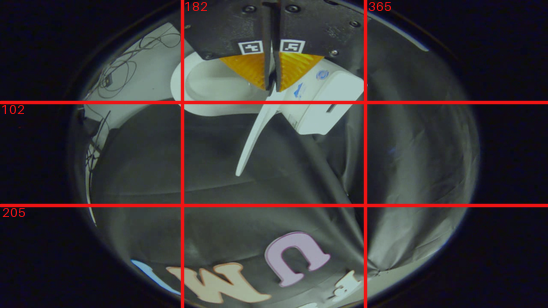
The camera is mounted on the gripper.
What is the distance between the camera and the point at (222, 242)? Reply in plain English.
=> About 13.5 inches from the camera.
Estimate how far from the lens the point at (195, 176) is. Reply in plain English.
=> That's 17.4 inches.
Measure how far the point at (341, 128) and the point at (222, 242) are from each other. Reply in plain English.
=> My estimate is 27.9 inches.
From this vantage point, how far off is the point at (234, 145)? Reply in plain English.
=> Depth: 22.1 inches.
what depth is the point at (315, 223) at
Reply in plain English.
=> Maybe 19.2 inches.
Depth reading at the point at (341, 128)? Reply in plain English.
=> Roughly 22.1 inches.
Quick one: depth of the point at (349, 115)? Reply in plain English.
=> Close to 20.0 inches.
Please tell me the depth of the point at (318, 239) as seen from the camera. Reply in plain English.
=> 17.7 inches.
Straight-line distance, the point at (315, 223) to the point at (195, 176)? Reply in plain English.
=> About 20.9 inches, straight-line.
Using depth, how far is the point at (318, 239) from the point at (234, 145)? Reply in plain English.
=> I'd say 23.8 inches.
